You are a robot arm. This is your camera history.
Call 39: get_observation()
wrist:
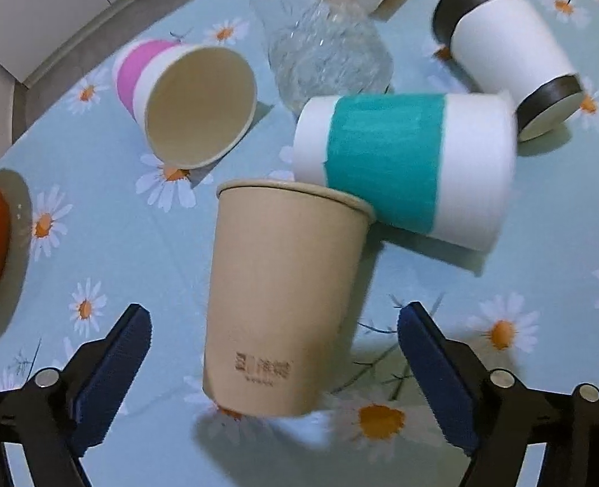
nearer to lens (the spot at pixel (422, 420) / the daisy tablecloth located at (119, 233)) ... the spot at pixel (422, 420)
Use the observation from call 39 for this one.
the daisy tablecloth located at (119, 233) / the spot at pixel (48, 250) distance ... 77 millimeters
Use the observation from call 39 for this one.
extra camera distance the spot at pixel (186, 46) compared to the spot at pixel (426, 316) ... 49 millimeters
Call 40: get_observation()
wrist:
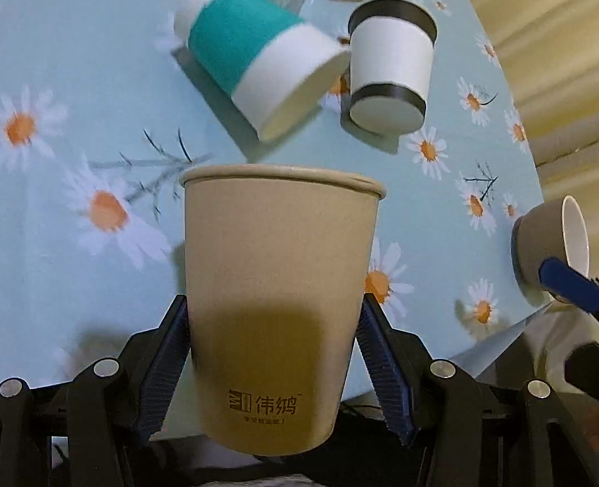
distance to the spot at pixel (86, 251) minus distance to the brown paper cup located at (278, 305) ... 65 millimeters
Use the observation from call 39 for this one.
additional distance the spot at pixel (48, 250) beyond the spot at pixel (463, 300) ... 57 millimeters
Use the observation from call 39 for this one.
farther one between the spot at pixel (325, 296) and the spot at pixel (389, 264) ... the spot at pixel (389, 264)
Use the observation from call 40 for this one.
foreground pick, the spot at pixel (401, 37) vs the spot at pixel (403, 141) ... the spot at pixel (401, 37)
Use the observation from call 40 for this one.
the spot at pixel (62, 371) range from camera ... 137 millimeters
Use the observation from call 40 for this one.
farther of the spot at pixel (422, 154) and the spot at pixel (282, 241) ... the spot at pixel (422, 154)
